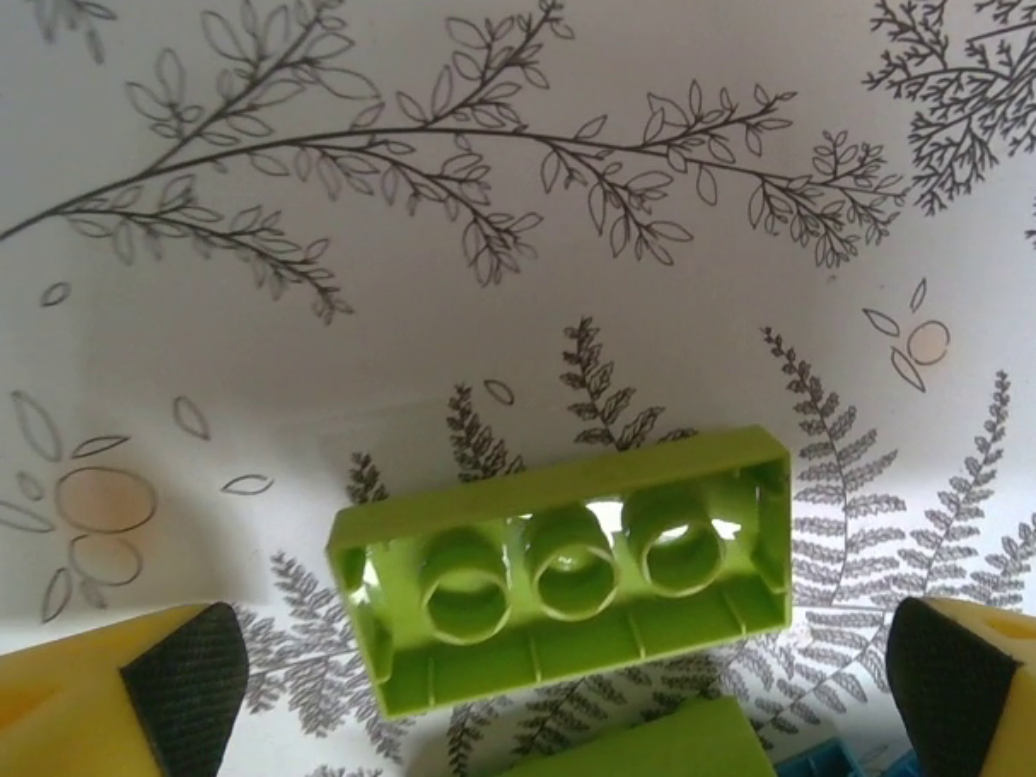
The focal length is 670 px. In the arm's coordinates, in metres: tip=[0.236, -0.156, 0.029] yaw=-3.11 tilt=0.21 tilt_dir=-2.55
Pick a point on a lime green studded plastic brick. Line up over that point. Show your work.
Lime green studded plastic brick: at (548, 574)
Where the gripper would land: (556, 603)
Gap right in the image ≈ 0.000 m
Gap up in the image ≈ 0.002 m
Image right, in the arm's axes = (cos(yaw), sin(yaw)) = (cos(-3.11), sin(-3.11)) = (-1.000, -0.032)
Image up, in the arm's axes = (-sin(yaw), cos(yaw)) = (0.032, -1.000)
Move = gap right · image right + gap up · image up = 0.000 · (-1.000, -0.032) + 0.002 · (0.032, -1.000) = (0.000, -0.002) m
Target = tip + move = (0.236, -0.156) + (0.000, -0.002) = (0.236, -0.158) m
Length of the move = √(0.000² + (-0.002)²) = 0.002 m
Lined up already (within 0.02 m)? 0.002 < 0.02, so yes
